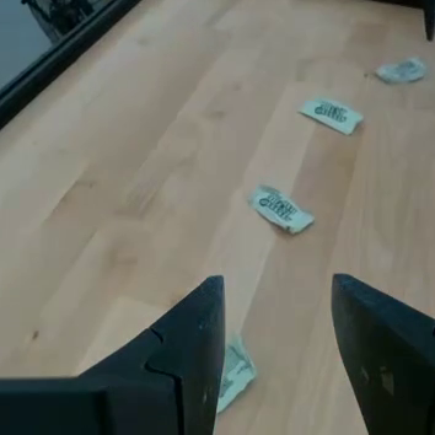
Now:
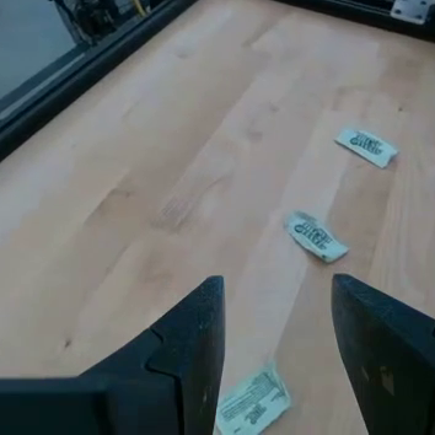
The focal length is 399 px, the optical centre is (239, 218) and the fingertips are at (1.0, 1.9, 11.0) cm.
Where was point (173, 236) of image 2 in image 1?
[138, 221]
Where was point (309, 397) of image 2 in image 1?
[275, 369]
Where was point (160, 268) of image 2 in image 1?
[125, 254]
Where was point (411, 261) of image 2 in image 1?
[378, 225]
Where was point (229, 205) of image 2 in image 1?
[193, 186]
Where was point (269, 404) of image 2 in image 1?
[236, 377]
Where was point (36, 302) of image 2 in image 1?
[2, 299]
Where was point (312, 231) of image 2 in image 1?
[277, 203]
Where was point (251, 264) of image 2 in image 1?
[216, 243]
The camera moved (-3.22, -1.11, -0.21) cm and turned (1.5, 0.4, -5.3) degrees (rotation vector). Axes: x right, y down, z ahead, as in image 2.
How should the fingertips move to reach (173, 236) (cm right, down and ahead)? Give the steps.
Same point in image 1: (138, 221)
Lens distortion: small
Without the rotation = (138, 221) rotated by (-1.5, -0.4, 5.3) degrees = (135, 222)
Parallax in x = 135 - 173 = -38 px
Pixels from centre = 135 - 239 = -104 px
Depth = (focal length * move right - pixels from centre * move ahead) / parallax = (399 * (-3.22) - (-104) * (-0.21)) / (-38) = (-1284.78 - 21.84) / (-38) = -1306.62 / (-38) = 34.4 cm
Right of the camera = (x - centre x) * depth / focal length = (173 - 239) * 34.4 / 399 = -5.7 cm
Down from the camera = (y - centre y) * depth / focal length = (236 - 218) * 34.4 / 399 = 1.6 cm
Offset = (right, down, depth) - fingertips = (-5.7, 1.6, 34.4) - (1.0, 1.9, 11.0) = (-6.7, -0.3, 23.4) cm
Between the fingers? no
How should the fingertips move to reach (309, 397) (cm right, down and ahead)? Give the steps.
Same point in image 1: (275, 369)
Lens distortion: small
Without the rotation = (275, 369) rotated by (-1.5, -0.4, 5.3) degrees = (258, 384)
Parallax in x = 258 - 309 = -51 px
Pixels from centre = 258 - 239 = 19 px
Depth = (focal length * move right - pixels from centre * move ahead) / parallax = (399 * (-3.22) - 19 * (-0.21)) / (-51) = (-1284.78 - (-3.99)) / (-51) = -1280.79 / (-51) = 25.1 cm
Right of the camera = (x - centre x) * depth / focal length = (309 - 239) * 25.1 / 399 = 4.4 cm
Down from the camera = (y - centre y) * depth / focal length = (397 - 218) * 25.1 / 399 = 11.3 cm
Offset = (right, down, depth) - fingertips = (4.4, 11.3, 25.1) - (1.0, 1.9, 11.0) = (3.4, 9.4, 14.1) cm
Between the fingers? no
